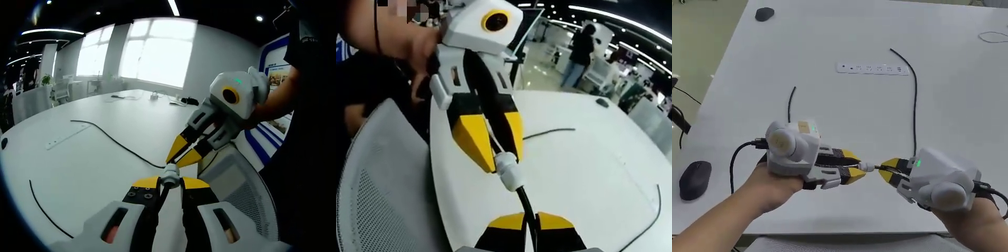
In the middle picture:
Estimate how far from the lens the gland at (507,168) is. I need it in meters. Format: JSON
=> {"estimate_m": 0.112}
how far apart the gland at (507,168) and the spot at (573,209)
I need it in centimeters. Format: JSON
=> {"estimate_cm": 26.8}
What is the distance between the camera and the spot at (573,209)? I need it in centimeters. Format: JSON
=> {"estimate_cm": 27.3}
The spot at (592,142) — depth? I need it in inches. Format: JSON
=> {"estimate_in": 19.1}
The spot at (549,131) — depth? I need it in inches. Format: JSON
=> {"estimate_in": 19.1}
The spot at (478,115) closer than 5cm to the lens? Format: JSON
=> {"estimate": false}
